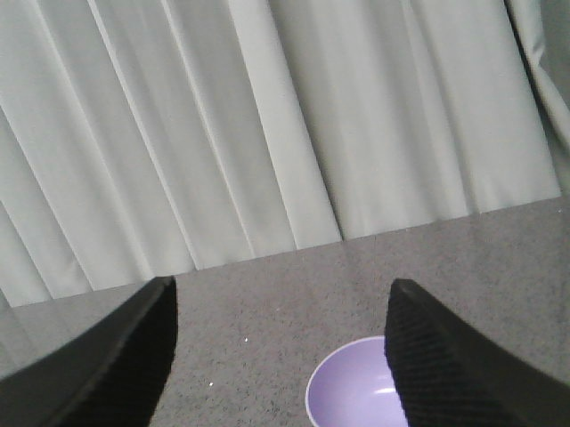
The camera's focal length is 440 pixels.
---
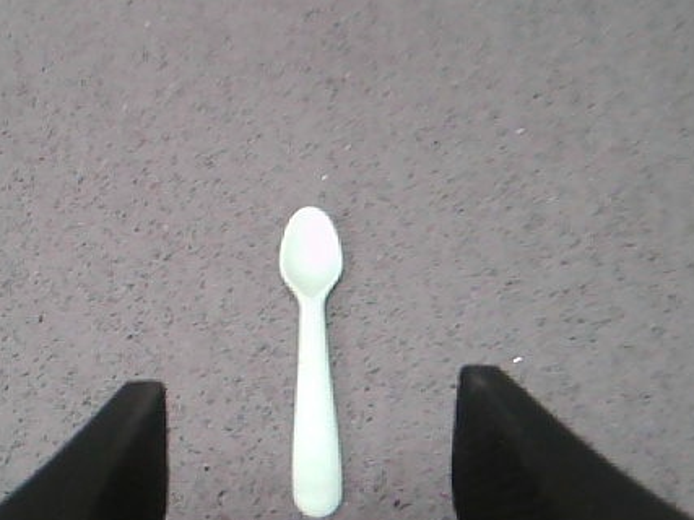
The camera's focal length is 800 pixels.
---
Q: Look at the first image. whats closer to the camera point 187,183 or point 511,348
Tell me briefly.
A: point 511,348
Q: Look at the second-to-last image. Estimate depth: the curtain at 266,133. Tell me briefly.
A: The curtain at 266,133 sits about 80.1 cm away.
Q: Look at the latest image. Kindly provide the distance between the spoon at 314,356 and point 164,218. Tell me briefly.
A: I'd say 12.1 cm.
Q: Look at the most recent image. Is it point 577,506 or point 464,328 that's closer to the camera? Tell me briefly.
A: Point 577,506 sits closer.
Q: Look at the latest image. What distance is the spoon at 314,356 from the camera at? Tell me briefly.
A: 38.5 cm.
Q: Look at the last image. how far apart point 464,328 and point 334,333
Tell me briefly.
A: Estimated: 6.5 cm.
